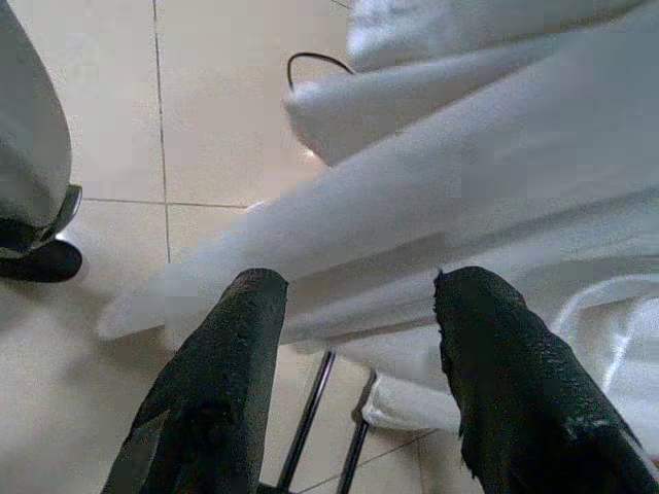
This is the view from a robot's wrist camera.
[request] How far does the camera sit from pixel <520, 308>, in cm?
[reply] About 7.7 cm.
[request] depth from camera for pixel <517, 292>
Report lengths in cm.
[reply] Approximately 8.4 cm.
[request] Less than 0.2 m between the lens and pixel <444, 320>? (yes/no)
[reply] Yes
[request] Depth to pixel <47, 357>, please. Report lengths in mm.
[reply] Around 580 mm.
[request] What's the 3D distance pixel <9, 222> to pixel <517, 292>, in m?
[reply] Straight line: 0.342 m.
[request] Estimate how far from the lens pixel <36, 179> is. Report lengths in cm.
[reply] Approximately 26.5 cm.
